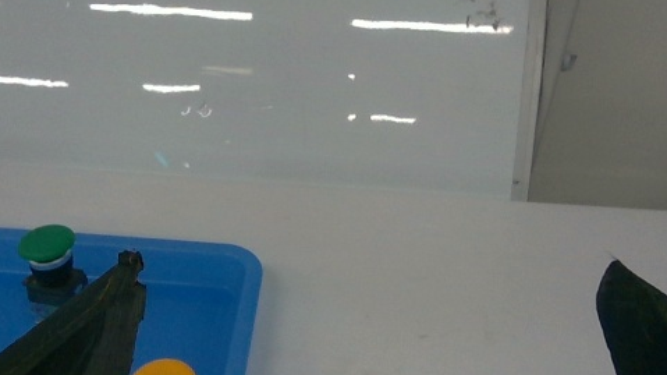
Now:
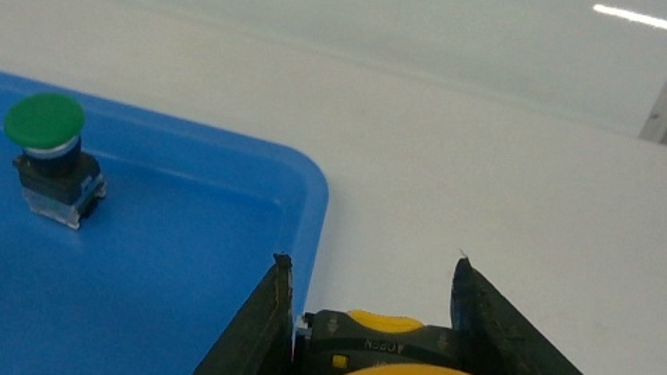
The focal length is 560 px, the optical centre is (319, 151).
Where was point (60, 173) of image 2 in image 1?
[59, 283]
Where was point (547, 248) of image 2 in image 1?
[442, 287]
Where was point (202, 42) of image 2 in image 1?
[157, 189]
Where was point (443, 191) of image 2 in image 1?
[356, 261]
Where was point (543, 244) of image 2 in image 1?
[438, 285]
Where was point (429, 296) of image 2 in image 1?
[351, 333]
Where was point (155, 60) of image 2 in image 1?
[121, 208]
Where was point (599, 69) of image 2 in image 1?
[464, 155]
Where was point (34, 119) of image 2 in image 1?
[39, 243]
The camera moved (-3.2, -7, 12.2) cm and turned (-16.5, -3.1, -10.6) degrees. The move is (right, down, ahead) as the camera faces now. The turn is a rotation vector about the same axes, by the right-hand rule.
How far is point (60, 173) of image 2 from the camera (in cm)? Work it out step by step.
In image 1: (59, 283)
Lens distortion: small
Without the rotation = (59, 283) rotated by (16.5, 3.1, 10.6) degrees = (94, 74)
Shift in y = 74 - 173 = -99 px
Pixels from centre = 74 - 151 = -77 px
Depth = (focal length × move down - pixels from centre × move ahead) / shift = (560 × (-7) - (-77) × 12.2) / (-99) = (-3920 - (-939.4)) / (-99) = -2980.6 / (-99) = 30.1 cm
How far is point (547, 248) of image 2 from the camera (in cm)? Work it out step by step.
In image 1: (442, 287)
Lens distortion: small
Without the rotation = (442, 287) rotated by (16.5, 3.1, 10.6) degrees = (458, 147)
Shift in y = 147 - 248 = -101 px
Pixels from centre = 147 - 151 = -4 px
Depth = (focal length × move down - pixels from centre × move ahead) / shift = (560 × (-7) - (-4) × 12.2) / (-101) = (-3920 - (-48.8)) / (-101) = -3871.2 / (-101) = 38.3 cm
